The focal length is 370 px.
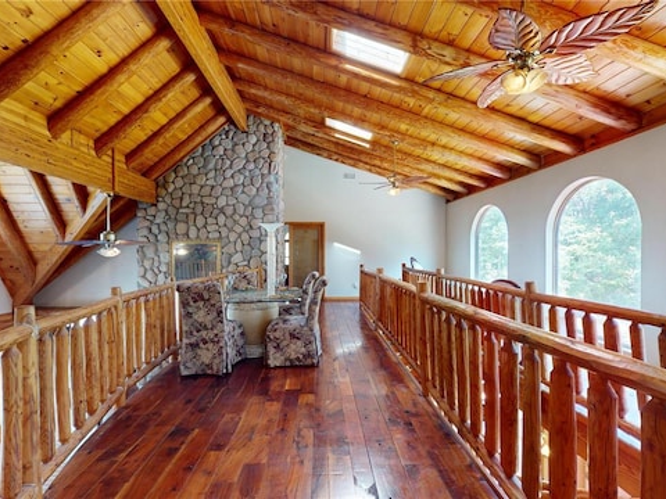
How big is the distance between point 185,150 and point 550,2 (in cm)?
609

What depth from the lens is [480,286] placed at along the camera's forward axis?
12.9ft

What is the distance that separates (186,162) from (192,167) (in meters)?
0.13

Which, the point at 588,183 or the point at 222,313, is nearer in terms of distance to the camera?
the point at 222,313

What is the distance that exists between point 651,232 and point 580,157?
1.47 meters

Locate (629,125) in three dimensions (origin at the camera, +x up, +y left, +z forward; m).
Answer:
(1.30, -3.09, 3.88)

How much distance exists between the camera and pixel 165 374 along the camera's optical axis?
352 centimetres

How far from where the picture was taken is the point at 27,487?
64.1 inches

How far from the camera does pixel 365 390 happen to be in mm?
3126

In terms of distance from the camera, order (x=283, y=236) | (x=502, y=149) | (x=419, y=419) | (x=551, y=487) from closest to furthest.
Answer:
(x=551, y=487) → (x=419, y=419) → (x=502, y=149) → (x=283, y=236)

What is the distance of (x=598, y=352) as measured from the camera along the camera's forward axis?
1107mm

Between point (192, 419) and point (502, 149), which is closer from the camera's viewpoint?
point (192, 419)

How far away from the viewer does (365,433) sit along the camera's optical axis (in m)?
2.40

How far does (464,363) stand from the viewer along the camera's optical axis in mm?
2081

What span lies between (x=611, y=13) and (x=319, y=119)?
5.55m

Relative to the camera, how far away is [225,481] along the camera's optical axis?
1.92m

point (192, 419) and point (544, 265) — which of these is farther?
point (544, 265)

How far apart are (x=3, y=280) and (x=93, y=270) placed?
149 cm

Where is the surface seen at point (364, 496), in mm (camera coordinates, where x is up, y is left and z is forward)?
(-1203, -151, 1803)

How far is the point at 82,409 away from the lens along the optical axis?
7.27ft

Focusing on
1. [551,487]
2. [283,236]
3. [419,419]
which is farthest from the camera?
[283,236]

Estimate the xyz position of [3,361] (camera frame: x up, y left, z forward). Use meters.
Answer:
(-0.46, 1.36, 1.53)

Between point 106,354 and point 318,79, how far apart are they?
13.5 feet
